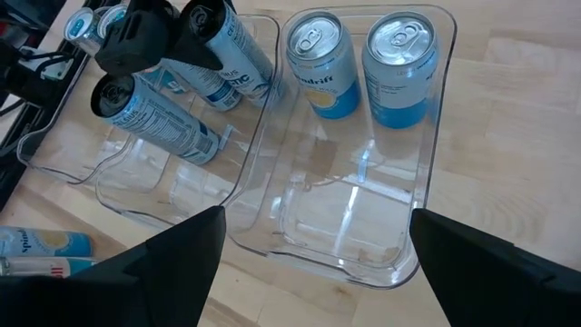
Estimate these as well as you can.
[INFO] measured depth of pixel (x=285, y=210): 14.6 in.
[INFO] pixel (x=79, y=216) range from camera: 18.8 in.
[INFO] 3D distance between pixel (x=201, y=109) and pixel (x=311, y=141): 7.5 in.
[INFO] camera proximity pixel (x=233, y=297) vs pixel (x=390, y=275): Pixel (x=390, y=275).
